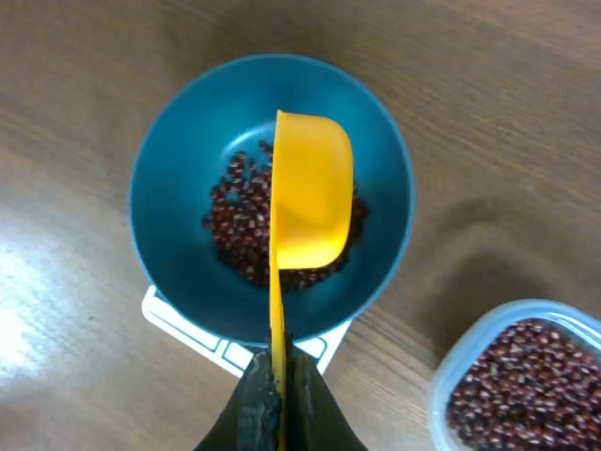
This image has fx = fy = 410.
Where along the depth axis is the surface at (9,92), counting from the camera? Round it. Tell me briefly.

That's 39 centimeters.

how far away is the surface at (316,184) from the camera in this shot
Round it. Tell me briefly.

That's 13 centimeters.

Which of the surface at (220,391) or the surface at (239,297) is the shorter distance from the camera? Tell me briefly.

Should be the surface at (239,297).

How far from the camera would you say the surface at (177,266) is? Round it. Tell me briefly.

The surface at (177,266) sits about 26 centimeters away.

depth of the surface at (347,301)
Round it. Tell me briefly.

Around 25 centimeters.

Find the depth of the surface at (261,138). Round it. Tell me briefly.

Around 30 centimeters.

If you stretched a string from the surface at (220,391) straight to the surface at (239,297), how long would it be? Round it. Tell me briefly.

Somewhere around 10 centimeters.

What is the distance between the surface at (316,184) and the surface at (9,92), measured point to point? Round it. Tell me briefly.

Straight line: 41 centimeters.

